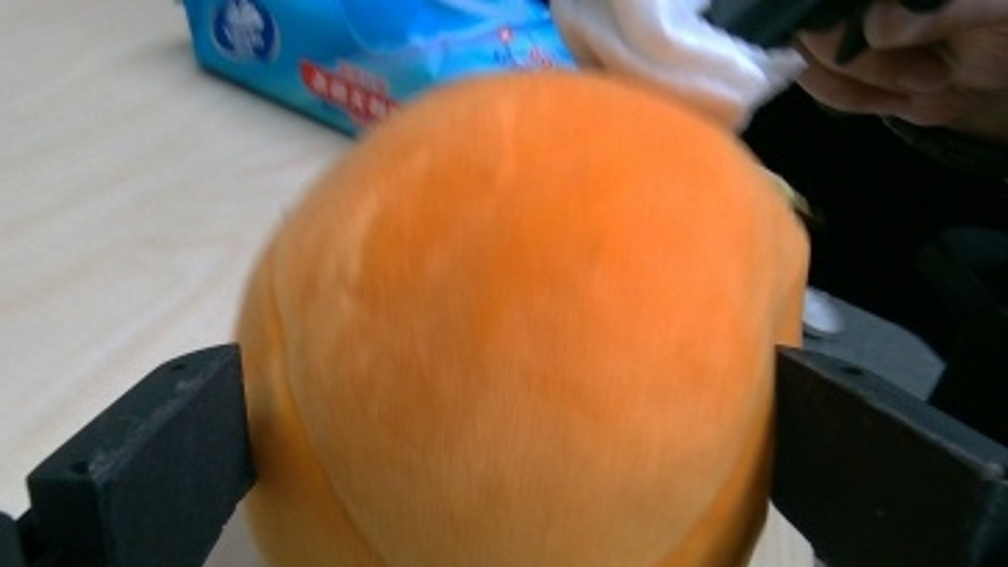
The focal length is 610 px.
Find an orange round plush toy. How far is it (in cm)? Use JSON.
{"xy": [523, 309], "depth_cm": 7.7}
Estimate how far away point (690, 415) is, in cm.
7.8
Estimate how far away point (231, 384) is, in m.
0.087
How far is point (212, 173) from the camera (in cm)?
25.0
